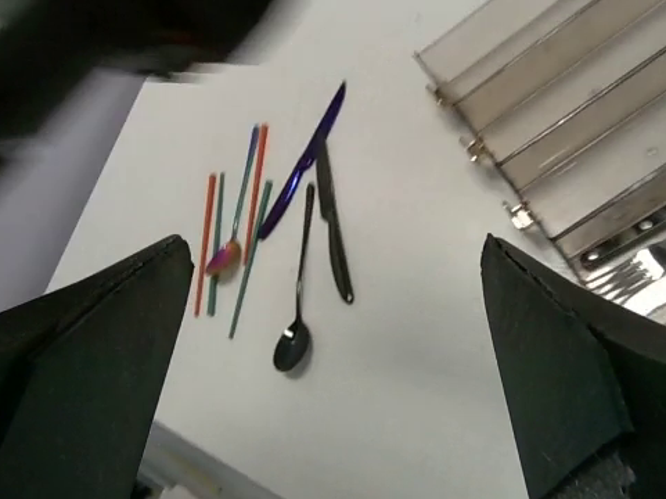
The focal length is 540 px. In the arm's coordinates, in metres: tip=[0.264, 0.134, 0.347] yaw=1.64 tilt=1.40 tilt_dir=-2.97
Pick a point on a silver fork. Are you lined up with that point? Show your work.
Silver fork: pixel (622, 282)
Spot straight below the gripper: (578, 389)
Gap right in the picture: about 0.046 m
Gap up in the picture: about 0.074 m
Picture right, in the arm's axes = (cos(yaw), sin(yaw)) = (cos(1.64), sin(1.64)) = (-0.069, 0.998)
Picture up, in the arm's axes = (-sin(yaw), cos(yaw)) = (-0.998, -0.069)
Move = gap right * picture right + gap up * picture up = 0.046 * (-0.069, 0.998) + 0.074 * (-0.998, -0.069) = (-0.077, 0.041) m
Goal = tip + move = (0.264, 0.134) + (-0.077, 0.041) = (0.187, 0.175) m
Length of the move = sqrt((-0.077)^2 + 0.041^2) = 0.087 m
Lined up (within 0.02 m)? 0.087 >= 0.02, so no
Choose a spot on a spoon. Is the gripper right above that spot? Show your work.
Spoon: pixel (295, 340)
Spot straight below the gripper: (578, 389)
Gap right in the picture: about -0.256 m
Gap up in the picture: about 0.060 m
Picture right, in the arm's axes = (cos(yaw), sin(yaw)) = (cos(1.64), sin(1.64)) = (-0.069, 0.998)
Picture up, in the arm's axes = (-sin(yaw), cos(yaw)) = (-0.998, -0.069)
Move = gap right * picture right + gap up * picture up = -0.256 * (-0.069, 0.998) + 0.060 * (-0.998, -0.069) = (-0.042, -0.260) m
Goal = tip + move = (0.264, 0.134) + (-0.042, -0.260) = (0.222, -0.126) m
Length of the move = sqrt((-0.042)^2 + (-0.260)^2) = 0.263 m
Lined up (within 0.02 m)? 0.263 >= 0.02, so no
